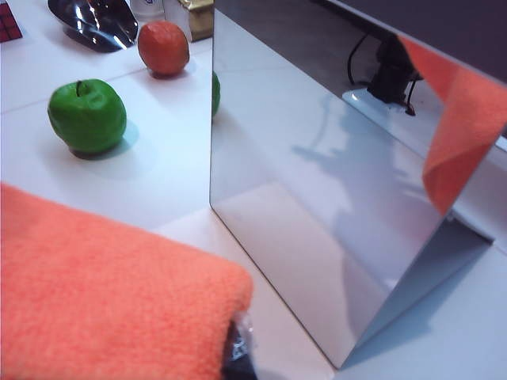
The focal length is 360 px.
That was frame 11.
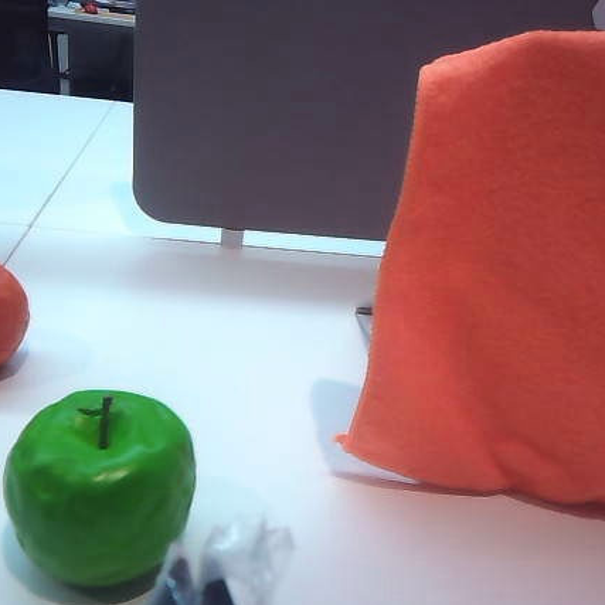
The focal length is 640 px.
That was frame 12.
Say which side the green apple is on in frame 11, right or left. left
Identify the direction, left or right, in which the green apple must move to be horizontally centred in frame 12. right
